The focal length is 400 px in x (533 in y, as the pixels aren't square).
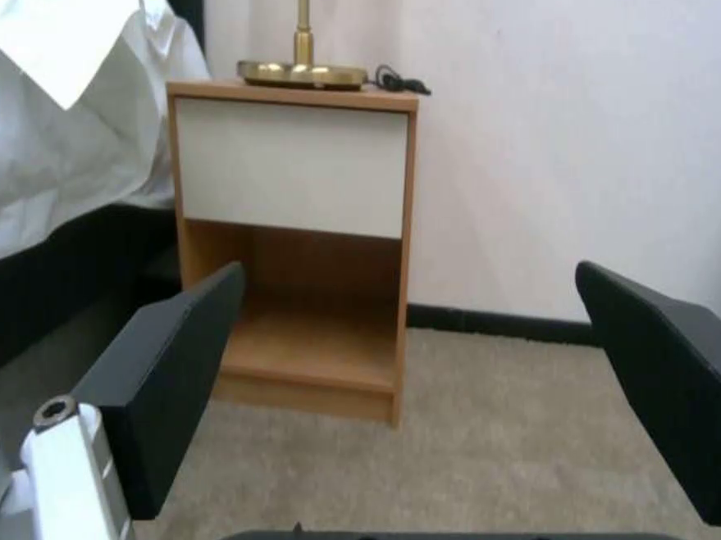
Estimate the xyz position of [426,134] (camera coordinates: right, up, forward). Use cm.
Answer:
(15.0, 23.2, 92.0)

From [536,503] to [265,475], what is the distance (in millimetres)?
428

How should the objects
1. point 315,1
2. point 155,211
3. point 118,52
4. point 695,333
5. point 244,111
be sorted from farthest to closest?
point 315,1 > point 155,211 > point 244,111 > point 118,52 > point 695,333

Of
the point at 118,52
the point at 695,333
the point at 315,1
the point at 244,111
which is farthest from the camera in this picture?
the point at 315,1

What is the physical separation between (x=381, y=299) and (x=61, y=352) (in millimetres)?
640

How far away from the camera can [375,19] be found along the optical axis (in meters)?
0.87

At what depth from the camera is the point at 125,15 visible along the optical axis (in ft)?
1.27

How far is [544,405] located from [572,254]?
0.30 metres

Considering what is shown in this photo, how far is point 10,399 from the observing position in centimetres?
56.7

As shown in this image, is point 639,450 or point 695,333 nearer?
point 695,333

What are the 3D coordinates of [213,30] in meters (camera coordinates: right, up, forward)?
(-0.333, 0.407, 0.920)

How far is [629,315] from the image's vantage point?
0.10 metres

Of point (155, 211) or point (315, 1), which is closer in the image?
point (155, 211)

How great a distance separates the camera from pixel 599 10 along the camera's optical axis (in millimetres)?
812

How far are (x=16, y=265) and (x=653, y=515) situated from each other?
3.006 feet

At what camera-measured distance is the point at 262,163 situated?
0.64 m

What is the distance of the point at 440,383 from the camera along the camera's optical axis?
85.7 cm

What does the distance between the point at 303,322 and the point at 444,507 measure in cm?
42.7

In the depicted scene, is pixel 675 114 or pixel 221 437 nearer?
pixel 221 437

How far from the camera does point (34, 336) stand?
1.772ft

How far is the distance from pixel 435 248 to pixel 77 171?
0.72m

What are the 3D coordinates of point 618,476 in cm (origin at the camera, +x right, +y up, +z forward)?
(44.0, -26.4, 66.8)

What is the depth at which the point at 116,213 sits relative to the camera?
25.42 inches
